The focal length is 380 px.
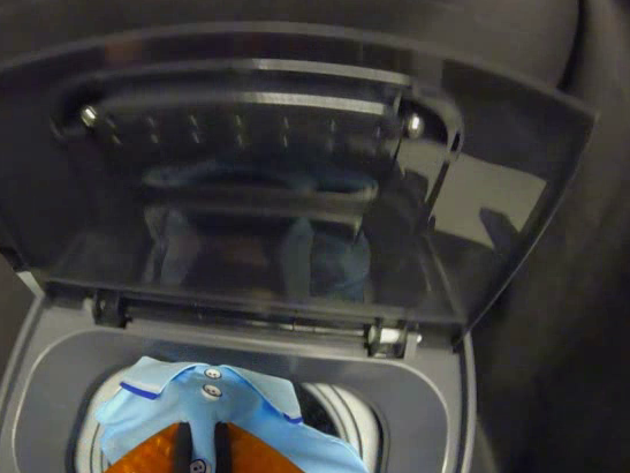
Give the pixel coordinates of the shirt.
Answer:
[198, 396]

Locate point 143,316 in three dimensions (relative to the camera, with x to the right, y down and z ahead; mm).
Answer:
(-150, 81, 301)

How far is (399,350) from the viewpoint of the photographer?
0.299 metres

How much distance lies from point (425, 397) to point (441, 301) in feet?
0.288

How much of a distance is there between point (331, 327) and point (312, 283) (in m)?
0.064

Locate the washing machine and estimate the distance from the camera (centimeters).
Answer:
[1, 449], 18.3 centimeters

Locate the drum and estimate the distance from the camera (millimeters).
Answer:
(353,419), 311 millimeters

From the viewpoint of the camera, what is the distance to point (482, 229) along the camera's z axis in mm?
223

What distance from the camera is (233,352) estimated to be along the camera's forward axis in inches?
11.58

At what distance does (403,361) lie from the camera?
294 millimetres

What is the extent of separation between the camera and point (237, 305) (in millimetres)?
288

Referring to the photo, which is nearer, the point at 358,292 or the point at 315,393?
the point at 358,292

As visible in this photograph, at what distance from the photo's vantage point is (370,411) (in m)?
0.316

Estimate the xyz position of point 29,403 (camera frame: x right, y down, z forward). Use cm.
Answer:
(-23.8, 16.5, 22.5)

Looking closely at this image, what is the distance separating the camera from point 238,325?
0.999 ft

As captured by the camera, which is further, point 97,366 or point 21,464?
point 97,366

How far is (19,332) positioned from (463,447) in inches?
16.54

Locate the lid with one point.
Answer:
(255, 182)

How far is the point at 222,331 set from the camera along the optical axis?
0.301m

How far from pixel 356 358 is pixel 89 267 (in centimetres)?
23.5
